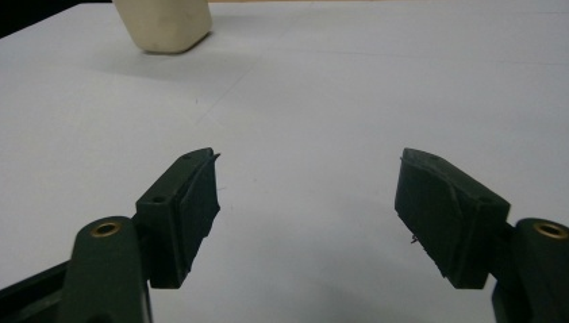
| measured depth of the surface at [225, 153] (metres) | 0.206 |
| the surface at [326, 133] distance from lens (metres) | 0.206 |
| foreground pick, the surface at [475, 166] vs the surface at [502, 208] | surface at [502, 208] |
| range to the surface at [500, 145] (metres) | 0.177 |
